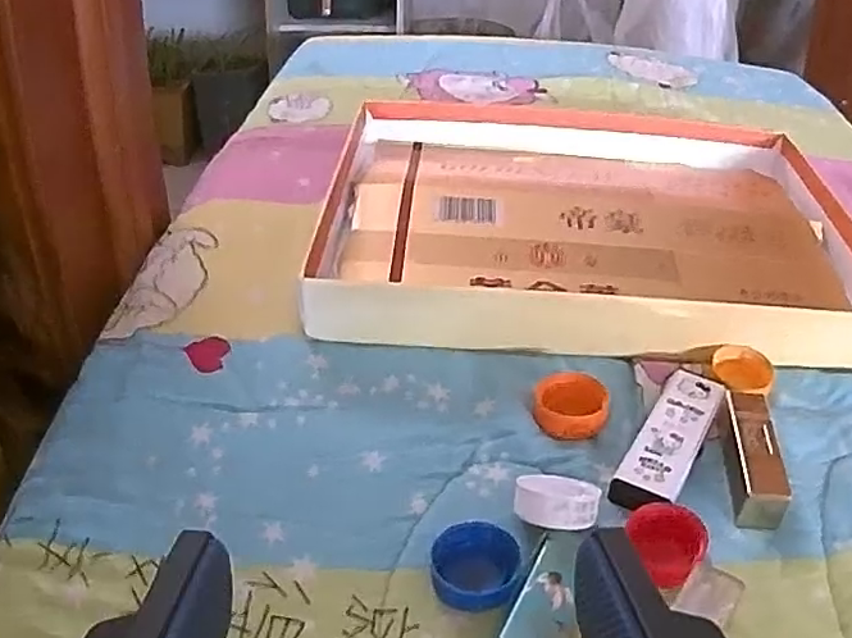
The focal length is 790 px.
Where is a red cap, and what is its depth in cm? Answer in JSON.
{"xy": [668, 538], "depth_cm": 26.7}
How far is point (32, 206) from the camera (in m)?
0.320
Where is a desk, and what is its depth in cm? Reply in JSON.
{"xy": [287, 461], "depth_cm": 29.8}
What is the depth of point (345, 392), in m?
0.331
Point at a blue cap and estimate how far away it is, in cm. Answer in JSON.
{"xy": [475, 564], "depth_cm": 25.8}
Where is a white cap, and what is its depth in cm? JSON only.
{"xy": [556, 500], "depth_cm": 26.2}
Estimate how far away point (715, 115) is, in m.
0.623
